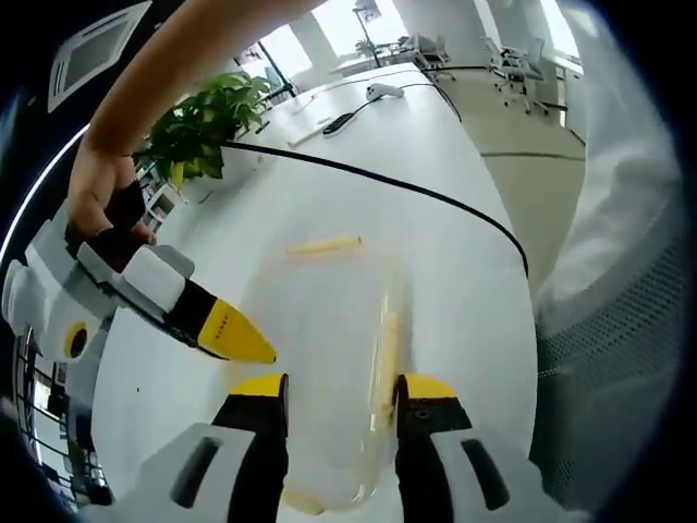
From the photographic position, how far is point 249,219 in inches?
15.98

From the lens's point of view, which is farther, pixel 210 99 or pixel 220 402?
pixel 210 99

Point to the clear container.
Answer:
(327, 360)

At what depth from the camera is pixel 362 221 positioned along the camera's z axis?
0.929 ft

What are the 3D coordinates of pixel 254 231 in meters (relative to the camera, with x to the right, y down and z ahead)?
(-0.157, -0.065, 0.373)

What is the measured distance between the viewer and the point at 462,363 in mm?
154

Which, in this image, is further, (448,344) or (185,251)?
(185,251)

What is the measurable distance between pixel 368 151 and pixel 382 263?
0.832ft

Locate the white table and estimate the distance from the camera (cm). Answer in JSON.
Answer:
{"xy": [436, 218], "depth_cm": 24.2}

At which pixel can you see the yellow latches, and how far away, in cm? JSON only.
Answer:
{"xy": [325, 245], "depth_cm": 28.2}

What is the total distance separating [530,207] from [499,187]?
257mm

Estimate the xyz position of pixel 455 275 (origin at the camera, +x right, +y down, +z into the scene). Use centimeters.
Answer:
(10.2, 0.5, 19.7)

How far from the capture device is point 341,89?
2.928 ft

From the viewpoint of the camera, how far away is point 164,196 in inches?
84.94

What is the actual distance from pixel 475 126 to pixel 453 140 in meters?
2.043

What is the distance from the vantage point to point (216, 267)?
364mm

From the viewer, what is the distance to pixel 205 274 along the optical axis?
0.370m

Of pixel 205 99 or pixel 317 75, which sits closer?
pixel 205 99

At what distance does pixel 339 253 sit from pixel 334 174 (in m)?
0.180

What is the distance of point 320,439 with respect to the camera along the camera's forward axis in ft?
0.516
